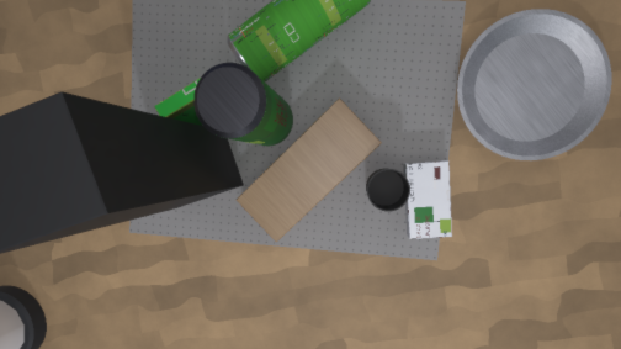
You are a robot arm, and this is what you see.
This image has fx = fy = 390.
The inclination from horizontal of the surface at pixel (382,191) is 0°.
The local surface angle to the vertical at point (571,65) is 90°.
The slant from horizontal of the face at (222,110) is 0°.
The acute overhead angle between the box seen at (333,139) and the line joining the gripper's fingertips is 43°.
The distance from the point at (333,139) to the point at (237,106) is 0.124 m.
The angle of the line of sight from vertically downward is 7°.
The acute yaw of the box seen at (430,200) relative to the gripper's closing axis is 86°.
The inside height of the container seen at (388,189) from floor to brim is 0.036 m.
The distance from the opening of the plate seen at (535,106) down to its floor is 0.009 m.
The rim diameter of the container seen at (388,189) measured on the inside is 0.037 m.
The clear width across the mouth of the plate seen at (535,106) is 0.131 m.
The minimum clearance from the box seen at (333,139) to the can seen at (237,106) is 0.012 m.
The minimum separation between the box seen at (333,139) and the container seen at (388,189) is 0.016 m.
